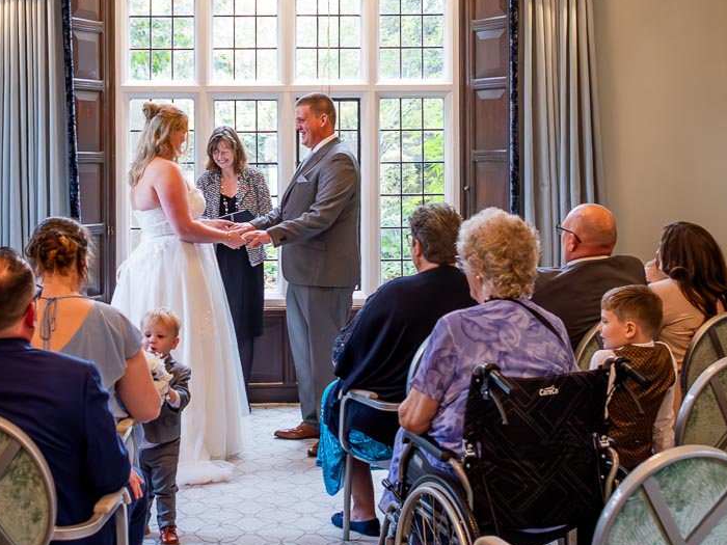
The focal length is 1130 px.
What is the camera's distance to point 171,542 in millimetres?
4289

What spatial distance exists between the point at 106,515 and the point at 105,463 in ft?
0.39

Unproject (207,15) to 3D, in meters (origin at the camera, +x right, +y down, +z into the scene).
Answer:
(-0.99, -1.63, 6.98)

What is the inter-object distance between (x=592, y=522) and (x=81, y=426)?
1220 mm

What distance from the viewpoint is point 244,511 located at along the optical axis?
474cm

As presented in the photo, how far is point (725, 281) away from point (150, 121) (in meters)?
2.67

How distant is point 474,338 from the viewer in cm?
292

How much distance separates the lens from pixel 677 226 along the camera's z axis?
4008mm

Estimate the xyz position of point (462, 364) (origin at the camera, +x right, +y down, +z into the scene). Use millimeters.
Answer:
(251, 234, 2941)

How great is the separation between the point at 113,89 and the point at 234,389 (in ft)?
7.82

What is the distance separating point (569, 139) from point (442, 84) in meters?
0.97

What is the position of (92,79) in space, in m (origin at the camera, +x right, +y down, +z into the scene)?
(-1.63, -1.16, 6.61)

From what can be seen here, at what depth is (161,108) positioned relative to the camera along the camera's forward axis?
17.1 feet

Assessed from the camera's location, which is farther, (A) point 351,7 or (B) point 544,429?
(A) point 351,7

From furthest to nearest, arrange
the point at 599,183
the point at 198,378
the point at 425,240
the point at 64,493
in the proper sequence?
the point at 599,183, the point at 198,378, the point at 425,240, the point at 64,493

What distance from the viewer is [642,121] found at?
6893mm

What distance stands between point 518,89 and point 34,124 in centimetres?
283

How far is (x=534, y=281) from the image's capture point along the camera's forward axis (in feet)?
10.2

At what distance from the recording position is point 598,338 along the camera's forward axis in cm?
377

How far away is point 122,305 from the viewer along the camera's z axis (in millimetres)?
5346

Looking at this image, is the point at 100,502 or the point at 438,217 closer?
the point at 100,502

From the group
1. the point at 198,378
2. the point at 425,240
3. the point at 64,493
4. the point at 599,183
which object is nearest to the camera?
the point at 64,493
